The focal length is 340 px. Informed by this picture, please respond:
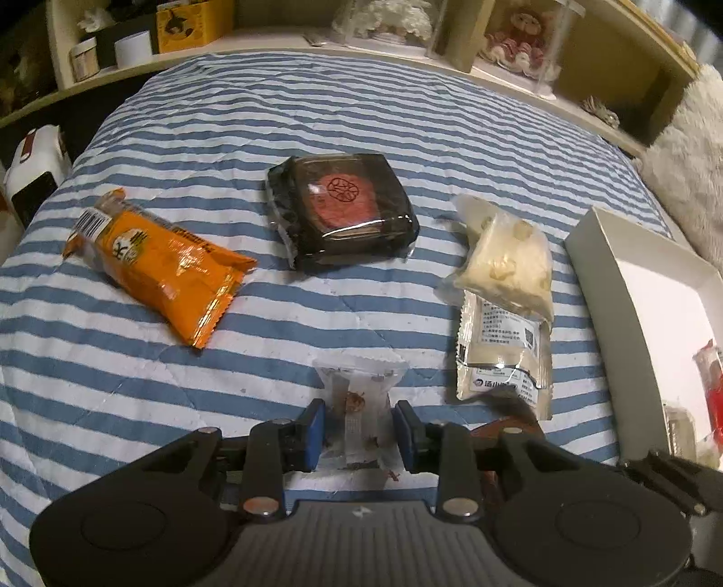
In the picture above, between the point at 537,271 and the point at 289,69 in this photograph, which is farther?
the point at 289,69

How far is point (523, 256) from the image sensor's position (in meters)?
0.204

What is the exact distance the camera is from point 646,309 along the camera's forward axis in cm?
25.4

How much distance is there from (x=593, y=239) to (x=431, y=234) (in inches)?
5.77

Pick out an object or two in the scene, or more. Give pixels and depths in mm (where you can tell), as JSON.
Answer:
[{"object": "red packet", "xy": [711, 388]}, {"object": "small clear candy packet", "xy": [356, 398]}, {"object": "white open box", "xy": [601, 271], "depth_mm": 219}, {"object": "dark wrapped cake box", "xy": [343, 212], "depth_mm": 182}, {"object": "labelled clear pouch", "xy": [501, 356]}, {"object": "orange packet", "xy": [158, 266], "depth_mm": 143}]

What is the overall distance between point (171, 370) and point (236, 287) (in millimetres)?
55

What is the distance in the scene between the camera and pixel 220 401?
146 millimetres

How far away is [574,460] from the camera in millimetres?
70

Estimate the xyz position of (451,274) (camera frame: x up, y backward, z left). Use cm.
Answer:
(3.5, -21.0, -5.8)

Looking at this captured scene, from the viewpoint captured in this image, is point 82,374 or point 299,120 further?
point 299,120

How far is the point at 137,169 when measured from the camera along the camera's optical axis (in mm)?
194

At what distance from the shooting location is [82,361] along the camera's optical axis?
12.8cm

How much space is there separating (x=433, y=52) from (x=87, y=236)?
54.9 centimetres

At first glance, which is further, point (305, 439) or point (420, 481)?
point (420, 481)

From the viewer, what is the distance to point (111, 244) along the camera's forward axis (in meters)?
0.141

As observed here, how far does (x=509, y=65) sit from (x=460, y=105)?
0.232 metres

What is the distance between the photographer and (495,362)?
0.171 metres

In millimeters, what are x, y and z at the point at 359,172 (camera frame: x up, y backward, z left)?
(98, -196, 1)
